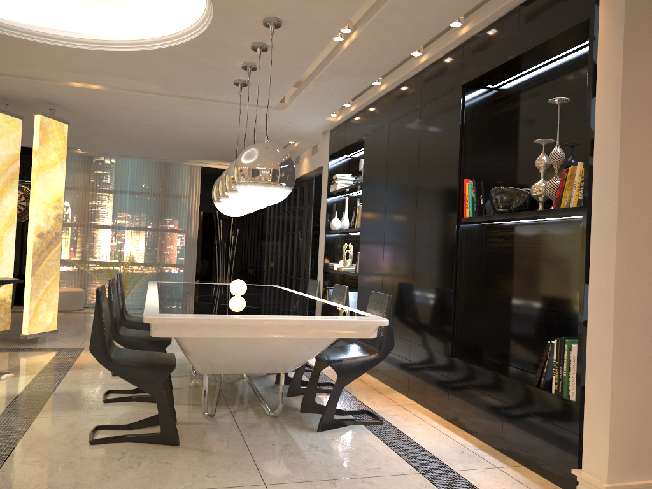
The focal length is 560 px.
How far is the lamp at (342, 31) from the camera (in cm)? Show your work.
Edges: (350, 23), (335, 41)
Real size ≈ 16.9 cm
Size in pixels = √((350 − 335)² + (41 − 23)²) = 23 px
Depth = focal length × real size ÷ size in pixels = 560 × 16.9 ÷ 23 = 411.5 cm
